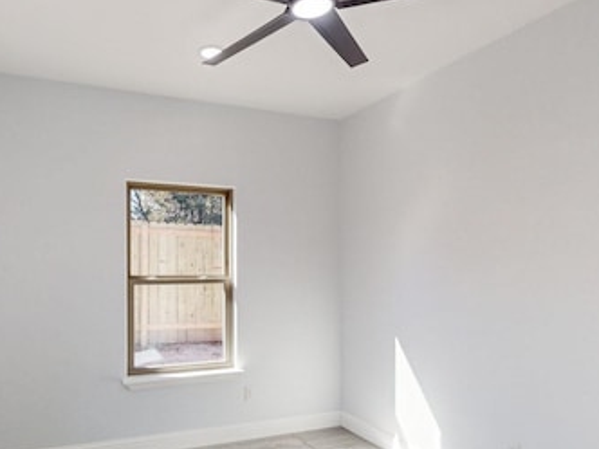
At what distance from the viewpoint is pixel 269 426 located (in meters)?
4.27

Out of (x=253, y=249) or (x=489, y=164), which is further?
(x=253, y=249)

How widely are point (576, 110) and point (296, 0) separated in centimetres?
155

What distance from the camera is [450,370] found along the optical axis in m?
3.35

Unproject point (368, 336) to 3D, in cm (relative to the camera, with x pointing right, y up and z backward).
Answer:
(57, -91, -424)

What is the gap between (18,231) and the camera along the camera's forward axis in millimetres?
3662

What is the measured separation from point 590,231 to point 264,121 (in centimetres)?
270

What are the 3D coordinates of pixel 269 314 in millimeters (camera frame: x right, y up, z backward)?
(-241, -755, -4370)

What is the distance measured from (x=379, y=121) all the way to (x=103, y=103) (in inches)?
80.8

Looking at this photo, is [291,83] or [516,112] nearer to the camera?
[516,112]

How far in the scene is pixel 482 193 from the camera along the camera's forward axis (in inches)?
126

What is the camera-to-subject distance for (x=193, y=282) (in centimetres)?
422

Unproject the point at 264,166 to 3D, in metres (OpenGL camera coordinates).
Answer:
(-0.28, 0.46, -4.43)

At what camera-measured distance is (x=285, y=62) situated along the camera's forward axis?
346 cm

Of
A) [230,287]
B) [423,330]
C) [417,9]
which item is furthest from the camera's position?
[230,287]

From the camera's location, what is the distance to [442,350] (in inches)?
135

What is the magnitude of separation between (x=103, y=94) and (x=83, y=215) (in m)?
0.89

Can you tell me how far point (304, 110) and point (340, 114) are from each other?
323 mm

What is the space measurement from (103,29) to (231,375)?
2592 mm

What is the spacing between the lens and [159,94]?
161 inches

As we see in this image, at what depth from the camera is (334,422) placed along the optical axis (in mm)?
4524

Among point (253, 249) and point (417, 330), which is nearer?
point (417, 330)

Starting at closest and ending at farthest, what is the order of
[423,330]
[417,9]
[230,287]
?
[417,9]
[423,330]
[230,287]
